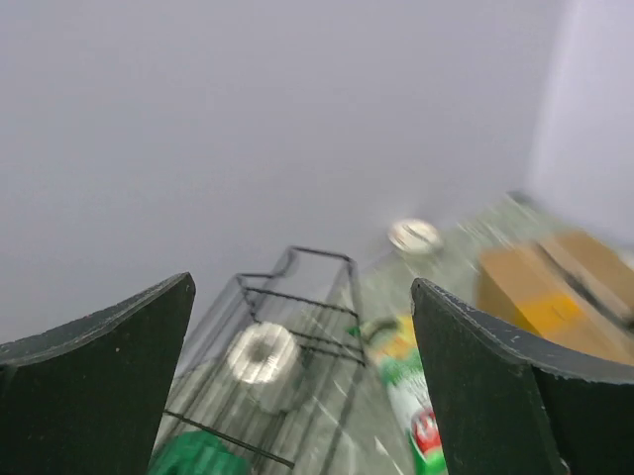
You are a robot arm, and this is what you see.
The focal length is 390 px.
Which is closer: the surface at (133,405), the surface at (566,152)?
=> The surface at (133,405)
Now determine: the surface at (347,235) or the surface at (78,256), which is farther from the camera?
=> The surface at (347,235)
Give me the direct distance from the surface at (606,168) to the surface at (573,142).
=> About 8.0 cm
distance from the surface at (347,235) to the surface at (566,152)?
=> About 49.6 cm
